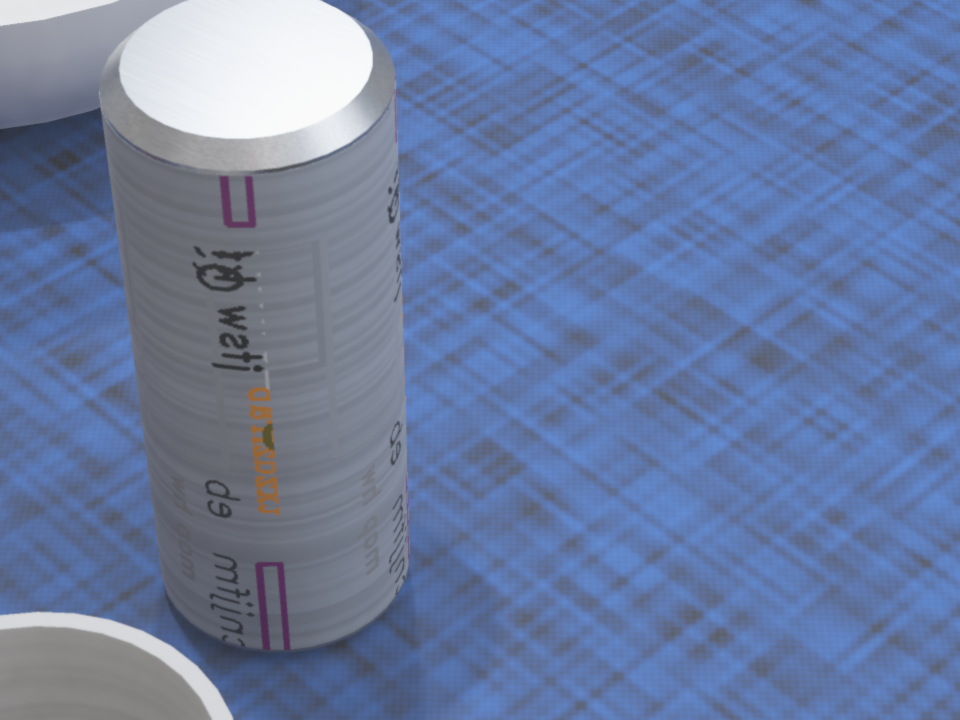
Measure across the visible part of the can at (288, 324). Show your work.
True span: about 5.2 cm
Opposite edges: (130, 329), (402, 321)
Apparent span = sqrt((402 - 130)^2 + (329 - 321)^2) = 272 px
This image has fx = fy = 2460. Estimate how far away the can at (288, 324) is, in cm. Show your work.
Distance = focal length * true span / apparent span = 2460 * 5.2 / 272 = 47.0 cm
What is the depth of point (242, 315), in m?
0.445
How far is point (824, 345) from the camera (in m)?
0.583
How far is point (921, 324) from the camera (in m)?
0.588
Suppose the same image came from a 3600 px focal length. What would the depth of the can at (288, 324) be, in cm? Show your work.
Distance = focal length * true span / apparent span = 3600 * 5.2 / 272 = 68.8 cm
